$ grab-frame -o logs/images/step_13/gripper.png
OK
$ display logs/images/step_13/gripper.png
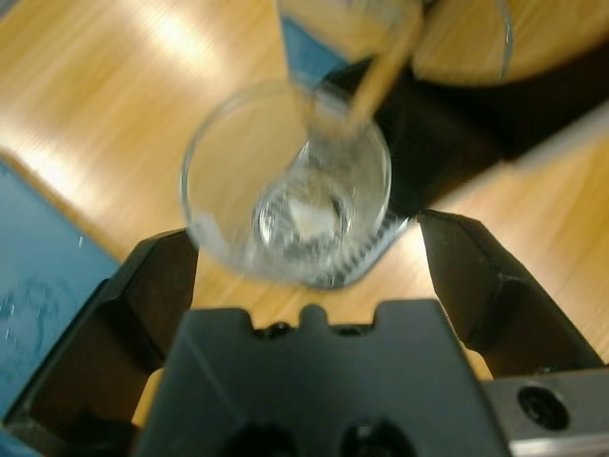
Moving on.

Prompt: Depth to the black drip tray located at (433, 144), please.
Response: 0.092 meters.

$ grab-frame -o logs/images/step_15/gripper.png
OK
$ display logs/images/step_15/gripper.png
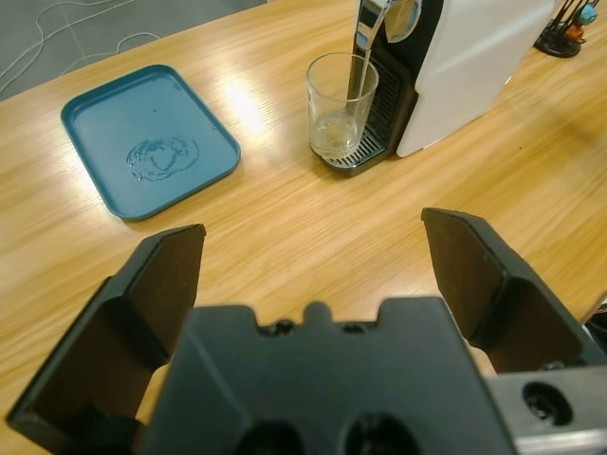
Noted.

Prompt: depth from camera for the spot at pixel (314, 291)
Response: 0.303 meters.

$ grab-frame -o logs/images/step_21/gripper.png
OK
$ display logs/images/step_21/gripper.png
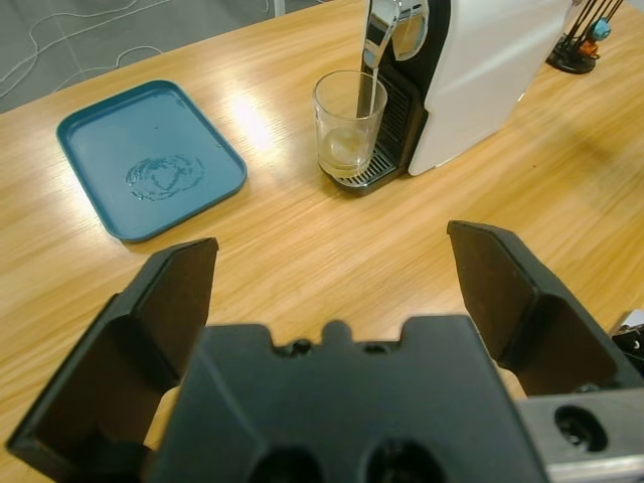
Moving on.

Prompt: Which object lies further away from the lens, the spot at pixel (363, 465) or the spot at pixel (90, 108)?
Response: The spot at pixel (90, 108).

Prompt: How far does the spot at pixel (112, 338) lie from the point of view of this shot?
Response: 0.069 meters.

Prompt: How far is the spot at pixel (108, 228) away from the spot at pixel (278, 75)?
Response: 0.333 meters.

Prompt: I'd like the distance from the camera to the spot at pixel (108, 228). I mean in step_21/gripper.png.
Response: 0.325 meters.

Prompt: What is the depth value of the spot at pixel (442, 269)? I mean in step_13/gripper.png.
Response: 0.103 meters.

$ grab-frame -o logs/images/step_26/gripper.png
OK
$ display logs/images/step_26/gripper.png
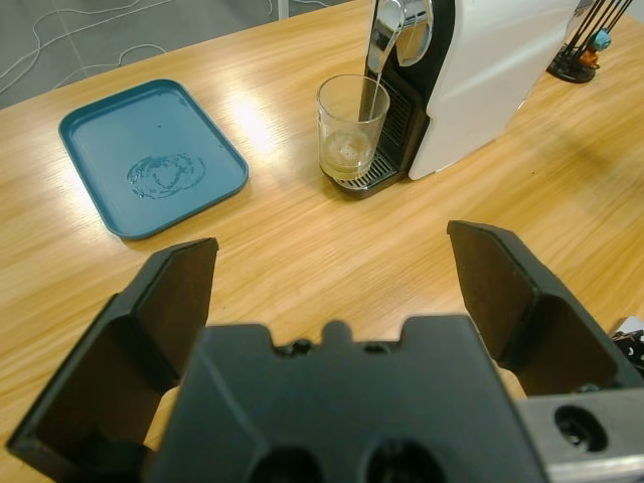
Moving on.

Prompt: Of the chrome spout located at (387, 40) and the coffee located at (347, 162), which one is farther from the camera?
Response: The coffee.

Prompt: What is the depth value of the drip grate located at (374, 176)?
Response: 0.364 meters.

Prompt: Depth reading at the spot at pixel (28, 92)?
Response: 1.464 meters.

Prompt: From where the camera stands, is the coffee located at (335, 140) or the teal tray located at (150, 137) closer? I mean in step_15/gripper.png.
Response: The coffee.

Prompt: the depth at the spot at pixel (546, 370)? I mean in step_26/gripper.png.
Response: 0.074 meters.

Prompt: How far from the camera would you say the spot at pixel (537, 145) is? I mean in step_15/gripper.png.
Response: 0.399 meters.

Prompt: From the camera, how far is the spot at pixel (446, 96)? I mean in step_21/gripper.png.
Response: 0.284 meters.

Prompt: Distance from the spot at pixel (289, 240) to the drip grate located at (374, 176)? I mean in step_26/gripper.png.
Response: 0.130 meters.

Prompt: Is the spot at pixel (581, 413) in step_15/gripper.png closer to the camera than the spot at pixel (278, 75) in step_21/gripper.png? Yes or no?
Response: Yes.

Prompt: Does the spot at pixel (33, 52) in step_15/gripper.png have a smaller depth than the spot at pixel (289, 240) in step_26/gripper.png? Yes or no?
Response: No.

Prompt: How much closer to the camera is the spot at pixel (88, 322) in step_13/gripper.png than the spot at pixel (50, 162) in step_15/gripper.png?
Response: 0.293 meters.

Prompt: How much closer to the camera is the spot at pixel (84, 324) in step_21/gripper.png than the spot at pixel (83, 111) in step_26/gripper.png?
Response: 0.109 meters.

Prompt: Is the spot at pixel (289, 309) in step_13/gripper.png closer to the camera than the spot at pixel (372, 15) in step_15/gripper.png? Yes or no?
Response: Yes.

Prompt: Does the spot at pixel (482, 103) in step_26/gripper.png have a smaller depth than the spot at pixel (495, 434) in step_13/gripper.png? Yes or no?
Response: No.

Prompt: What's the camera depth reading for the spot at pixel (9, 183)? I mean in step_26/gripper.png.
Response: 0.350 meters.

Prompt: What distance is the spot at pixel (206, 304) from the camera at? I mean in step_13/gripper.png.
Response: 0.200 meters.

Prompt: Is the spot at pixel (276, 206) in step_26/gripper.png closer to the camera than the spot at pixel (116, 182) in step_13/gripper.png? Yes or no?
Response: No.

